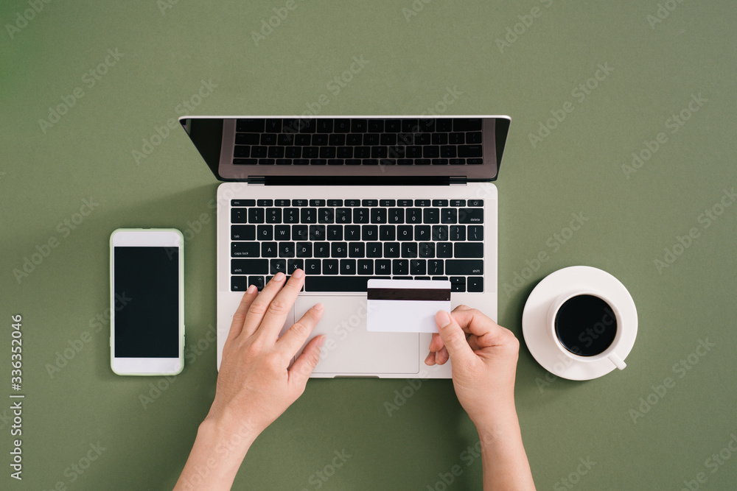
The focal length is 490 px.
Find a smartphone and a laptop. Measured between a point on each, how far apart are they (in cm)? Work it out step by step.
Smartphone: at (147, 302), depth ≈ 54.7 cm
Laptop: at (354, 221), depth ≈ 53.3 cm
Difference across the image ≈ 24.9 cm
Depth difference = 54.7 - 53.3 = 1.4 cm
Total distance = √(difference across the image² + depth difference²) = √(24.9² + 1.4²) = 24.9 cm
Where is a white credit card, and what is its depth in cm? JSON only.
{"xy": [405, 305], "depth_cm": 49.9}
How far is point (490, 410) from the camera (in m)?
0.51
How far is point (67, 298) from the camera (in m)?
0.56
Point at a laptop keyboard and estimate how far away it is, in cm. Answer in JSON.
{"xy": [358, 243], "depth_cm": 53.1}
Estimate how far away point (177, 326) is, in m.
0.55
